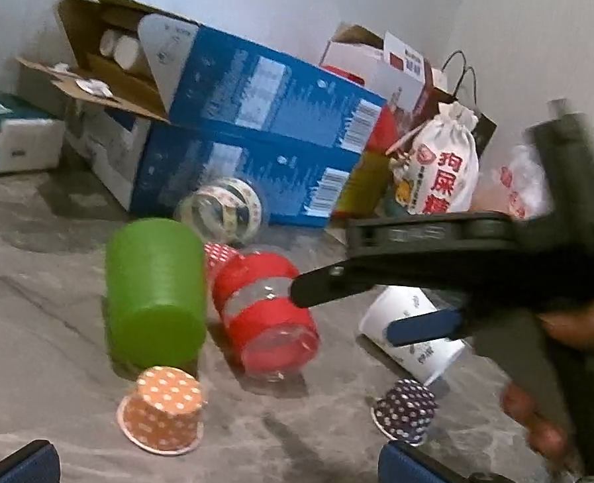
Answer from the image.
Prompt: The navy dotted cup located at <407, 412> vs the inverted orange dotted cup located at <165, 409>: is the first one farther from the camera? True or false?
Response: True.

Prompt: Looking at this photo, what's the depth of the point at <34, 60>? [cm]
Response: 54.6 cm.

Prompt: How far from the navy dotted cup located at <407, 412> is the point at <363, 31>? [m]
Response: 0.750 m.

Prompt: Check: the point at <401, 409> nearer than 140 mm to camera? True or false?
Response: False.

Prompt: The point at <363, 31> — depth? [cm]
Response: 87.1 cm.

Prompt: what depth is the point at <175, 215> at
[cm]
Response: 47.4 cm.

